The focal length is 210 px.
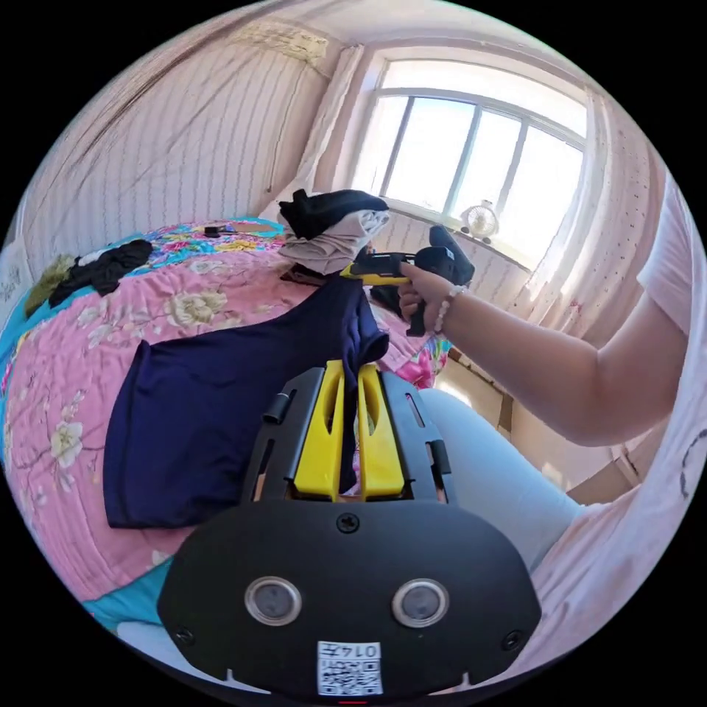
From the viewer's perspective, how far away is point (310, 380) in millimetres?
102

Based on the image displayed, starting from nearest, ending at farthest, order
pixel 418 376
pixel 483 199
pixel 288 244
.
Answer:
pixel 418 376
pixel 288 244
pixel 483 199

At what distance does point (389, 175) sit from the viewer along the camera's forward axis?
1.49 m

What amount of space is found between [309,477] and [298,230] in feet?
2.14

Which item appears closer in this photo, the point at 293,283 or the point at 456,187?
the point at 293,283

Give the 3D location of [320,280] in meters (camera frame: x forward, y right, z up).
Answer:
(0.667, -0.122, 0.271)

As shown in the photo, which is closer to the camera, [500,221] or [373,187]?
[500,221]

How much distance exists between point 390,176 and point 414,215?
0.61 metres

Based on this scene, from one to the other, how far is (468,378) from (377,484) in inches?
71.17

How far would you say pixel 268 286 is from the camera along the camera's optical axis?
59.5cm

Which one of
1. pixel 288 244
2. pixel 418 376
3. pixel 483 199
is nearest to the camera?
pixel 418 376

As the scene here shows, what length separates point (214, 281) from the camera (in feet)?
1.77

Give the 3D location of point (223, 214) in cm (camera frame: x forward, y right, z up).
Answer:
(143.5, -126.5, 139.0)

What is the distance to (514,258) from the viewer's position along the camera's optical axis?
1155mm

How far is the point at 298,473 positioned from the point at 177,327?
0.52 metres

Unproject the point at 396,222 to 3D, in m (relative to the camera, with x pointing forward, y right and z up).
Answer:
(1.488, 0.332, 1.158)

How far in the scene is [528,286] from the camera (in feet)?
3.55

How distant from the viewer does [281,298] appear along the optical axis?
0.55 metres

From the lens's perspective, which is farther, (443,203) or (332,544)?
(443,203)

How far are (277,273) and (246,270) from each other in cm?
11.3

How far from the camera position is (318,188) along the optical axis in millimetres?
1713

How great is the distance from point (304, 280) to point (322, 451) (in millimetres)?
693

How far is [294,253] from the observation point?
1.976 ft
